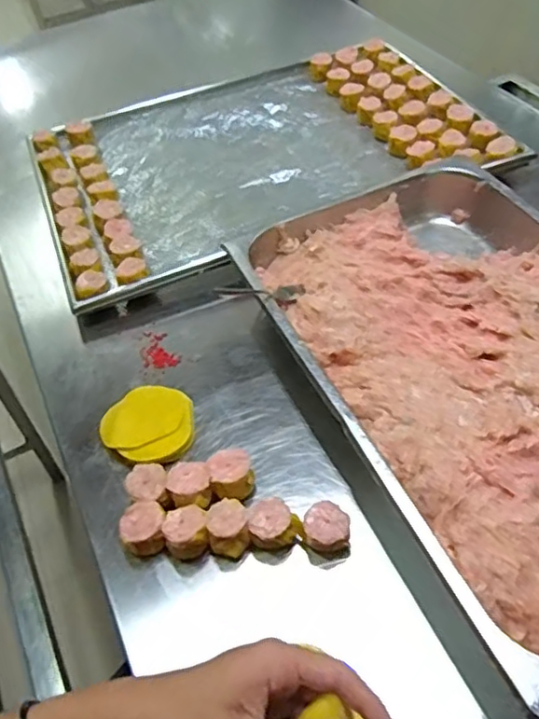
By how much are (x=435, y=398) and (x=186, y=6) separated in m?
1.82

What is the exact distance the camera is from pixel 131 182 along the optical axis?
90.1 cm

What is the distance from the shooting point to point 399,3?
2299mm

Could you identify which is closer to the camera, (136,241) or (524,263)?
(524,263)

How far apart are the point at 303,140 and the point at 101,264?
38.6 centimetres

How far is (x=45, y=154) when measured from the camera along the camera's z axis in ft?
3.04

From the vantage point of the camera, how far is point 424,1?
2.25m

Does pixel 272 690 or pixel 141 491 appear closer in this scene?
pixel 272 690

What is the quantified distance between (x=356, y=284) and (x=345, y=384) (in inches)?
5.31

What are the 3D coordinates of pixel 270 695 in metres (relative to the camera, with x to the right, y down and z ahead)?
(0.001, 0.194, 0.367)

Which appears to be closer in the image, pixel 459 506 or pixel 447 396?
pixel 459 506

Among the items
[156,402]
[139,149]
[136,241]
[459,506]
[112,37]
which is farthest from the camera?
[112,37]

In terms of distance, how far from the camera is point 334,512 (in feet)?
1.70

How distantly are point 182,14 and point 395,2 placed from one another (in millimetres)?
880

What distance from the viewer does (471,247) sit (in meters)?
0.76

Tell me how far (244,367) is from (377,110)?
1.622 ft

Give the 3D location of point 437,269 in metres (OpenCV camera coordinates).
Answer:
(0.184, -0.098, 0.682)

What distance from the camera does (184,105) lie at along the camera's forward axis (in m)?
1.00

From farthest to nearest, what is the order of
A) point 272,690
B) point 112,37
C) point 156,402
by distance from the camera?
point 112,37, point 156,402, point 272,690

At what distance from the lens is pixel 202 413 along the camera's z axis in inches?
24.87

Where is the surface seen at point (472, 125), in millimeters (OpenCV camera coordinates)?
(283, -326, 866)

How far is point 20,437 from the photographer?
1.46 metres

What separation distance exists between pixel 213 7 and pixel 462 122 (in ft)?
4.81
